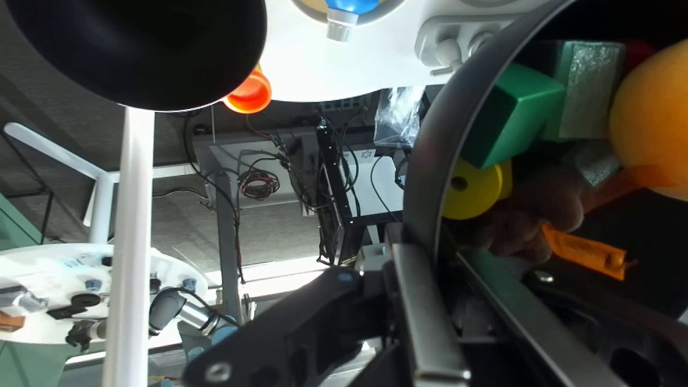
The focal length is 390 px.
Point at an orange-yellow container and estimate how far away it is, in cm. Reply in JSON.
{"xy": [249, 98], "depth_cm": 40.8}
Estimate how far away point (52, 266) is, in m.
1.512
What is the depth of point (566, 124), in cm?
15.5
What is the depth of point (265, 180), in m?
2.186
